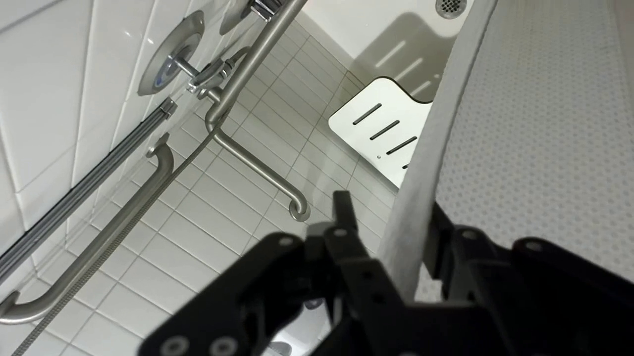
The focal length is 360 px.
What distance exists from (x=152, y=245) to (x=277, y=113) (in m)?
0.643

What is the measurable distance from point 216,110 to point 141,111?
46.5 centimetres

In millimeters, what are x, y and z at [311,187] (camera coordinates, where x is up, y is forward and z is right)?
(-33, 1365, -22)

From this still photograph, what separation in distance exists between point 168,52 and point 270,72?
1020mm

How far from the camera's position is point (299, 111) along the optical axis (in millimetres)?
1436

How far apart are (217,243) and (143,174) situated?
296 mm

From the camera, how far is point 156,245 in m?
1.015

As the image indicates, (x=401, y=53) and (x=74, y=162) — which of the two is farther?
(x=401, y=53)

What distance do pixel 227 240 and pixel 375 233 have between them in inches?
24.16

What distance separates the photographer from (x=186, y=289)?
1.028 meters

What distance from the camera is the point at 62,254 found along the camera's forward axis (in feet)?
2.900

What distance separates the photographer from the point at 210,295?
9.2 centimetres

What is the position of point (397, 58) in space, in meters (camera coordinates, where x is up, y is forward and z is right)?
(0.547, 1.657, 0.366)

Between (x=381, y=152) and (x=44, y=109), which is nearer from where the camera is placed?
(x=44, y=109)

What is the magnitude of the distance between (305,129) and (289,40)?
411mm

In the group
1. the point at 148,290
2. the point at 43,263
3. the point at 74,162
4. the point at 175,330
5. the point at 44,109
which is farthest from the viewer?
the point at 148,290

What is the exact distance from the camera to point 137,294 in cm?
95.5

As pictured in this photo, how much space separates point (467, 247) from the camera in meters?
0.118

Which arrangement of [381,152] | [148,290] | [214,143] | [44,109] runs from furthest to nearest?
[381,152] > [214,143] > [148,290] > [44,109]

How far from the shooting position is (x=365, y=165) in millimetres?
1547

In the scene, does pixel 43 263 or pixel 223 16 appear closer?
pixel 223 16

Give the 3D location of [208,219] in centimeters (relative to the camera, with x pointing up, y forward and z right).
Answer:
(-12.7, 112.0, -33.5)

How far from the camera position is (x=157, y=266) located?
3.285 ft
